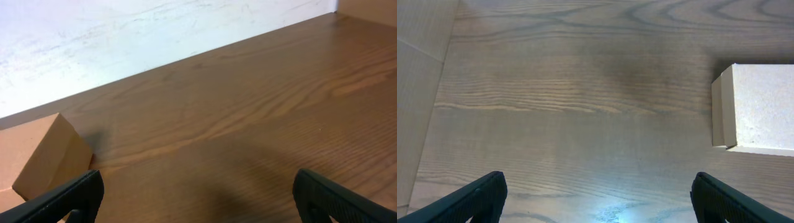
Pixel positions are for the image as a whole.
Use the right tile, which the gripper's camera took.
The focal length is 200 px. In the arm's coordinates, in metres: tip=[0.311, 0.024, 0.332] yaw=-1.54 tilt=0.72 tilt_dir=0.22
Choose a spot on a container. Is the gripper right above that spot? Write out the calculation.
Container: at (760, 106)
Spot straight below the gripper: (622, 167)
Gap right in the image: about 0.218 m
Gap up in the image: about 0.095 m
Image right, in the arm's axes = (cos(yaw), sin(yaw)) = (cos(-1.54), sin(-1.54)) = (0.031, -1.000)
Image up, in the arm's axes = (-sin(yaw), cos(yaw)) = (1.000, 0.031)
Move = gap right * image right + gap up * image up = 0.218 * (0.031, -1.000) + 0.095 * (1.000, 0.031) = (0.102, -0.215) m
New position = tip + move = (0.311, 0.024) + (0.102, -0.215) = (0.413, -0.191) m
Distance to move = sqrt(0.102^2 + (-0.215)^2) = 0.238 m
Lined up (within 0.02 m)? 0.238 >= 0.02, so no
